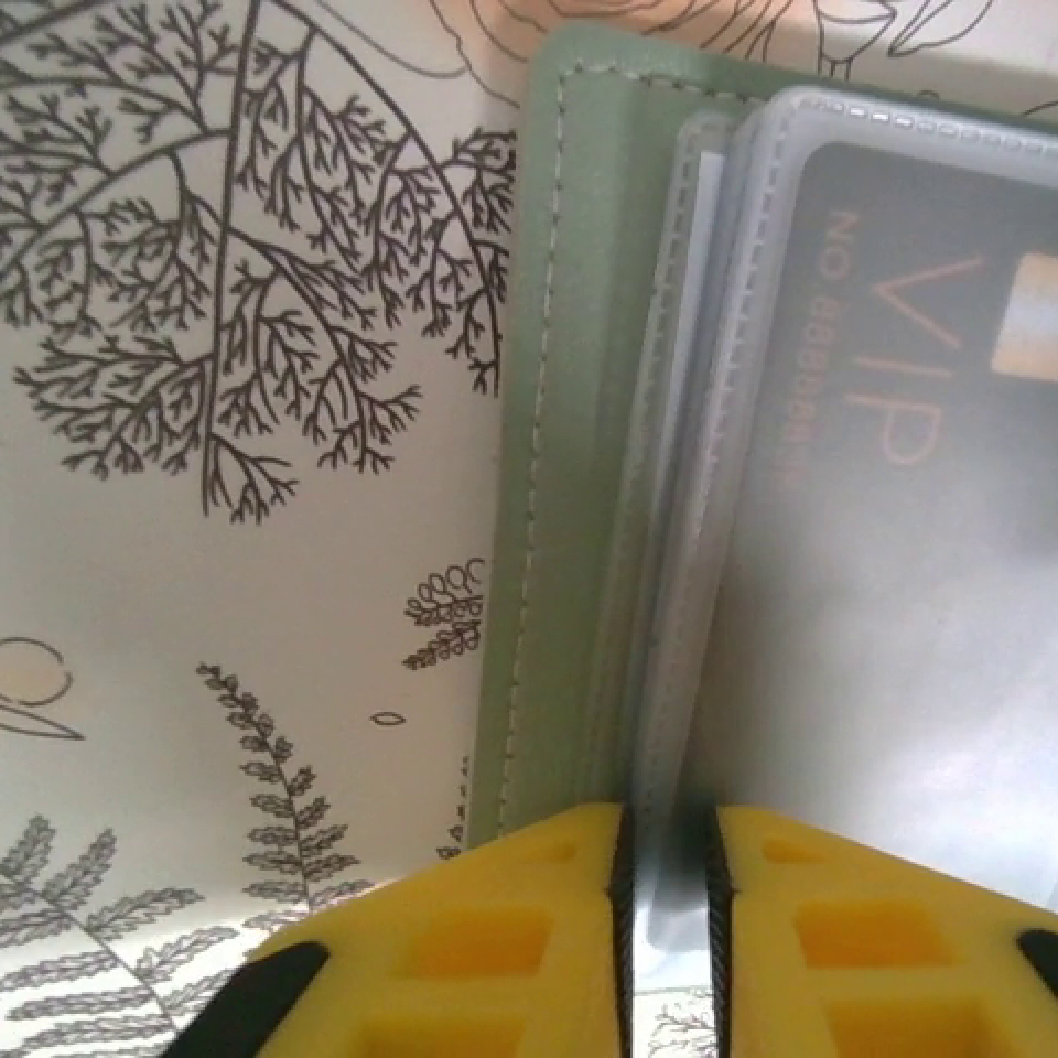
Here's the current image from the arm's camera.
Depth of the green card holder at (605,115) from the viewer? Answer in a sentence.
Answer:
The depth of the green card holder at (605,115) is 7.6 centimeters.
